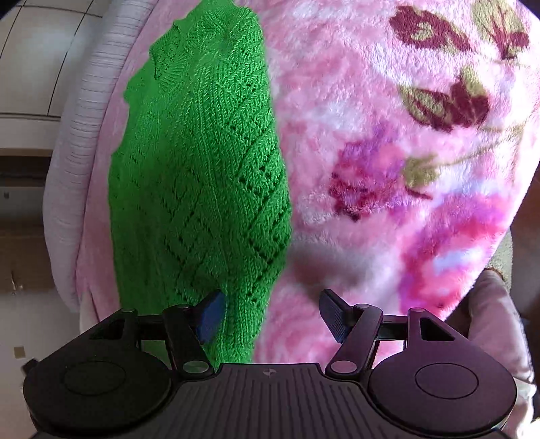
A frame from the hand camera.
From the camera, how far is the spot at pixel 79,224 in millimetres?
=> 762 mm
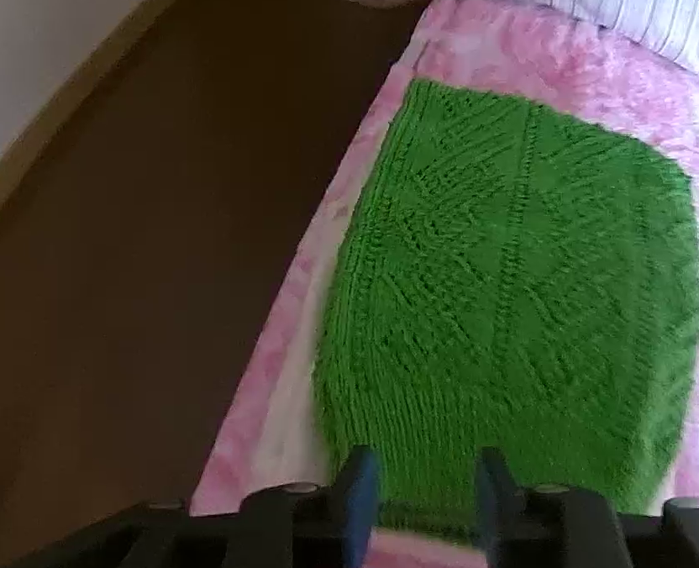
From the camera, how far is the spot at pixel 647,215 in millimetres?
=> 357 mm
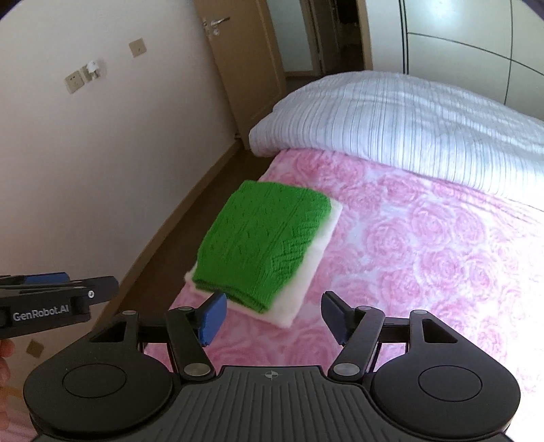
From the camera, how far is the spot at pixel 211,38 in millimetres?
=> 1247 mm
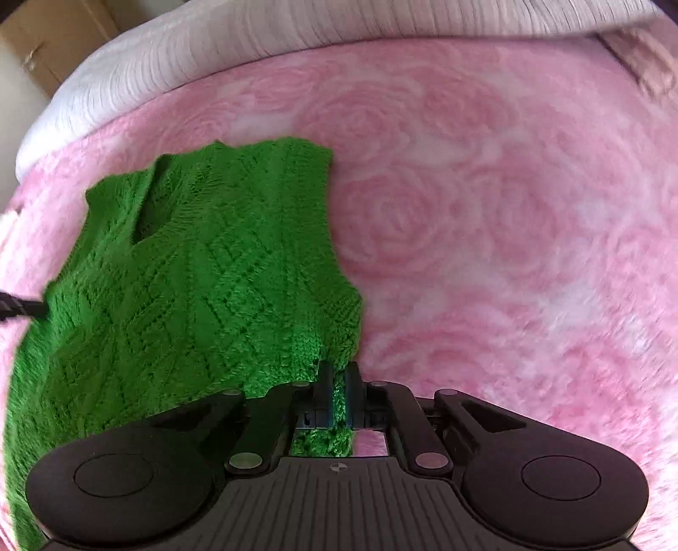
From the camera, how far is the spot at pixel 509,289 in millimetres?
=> 178 mm
